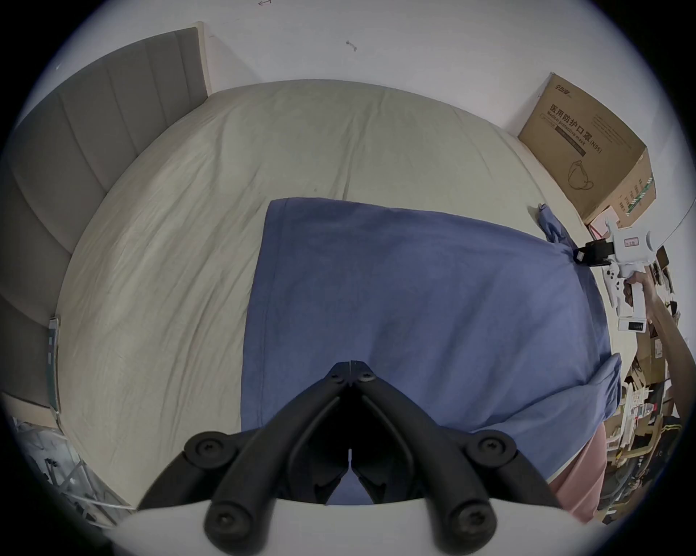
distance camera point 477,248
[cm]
Looking through the camera, point 477,248 is about 21.8 cm away.
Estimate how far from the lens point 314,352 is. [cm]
The z-distance from the camera to point 314,352 is 15.2 cm.
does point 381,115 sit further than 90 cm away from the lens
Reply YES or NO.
NO
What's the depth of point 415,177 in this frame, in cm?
Point 415,177 sits 26.7 cm from the camera.
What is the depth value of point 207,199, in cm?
The distance between the lens and point 207,199 is 20.9 cm.
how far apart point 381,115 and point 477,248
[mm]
The distance separating point 381,115 and point 477,248 is roughly 385 mm.
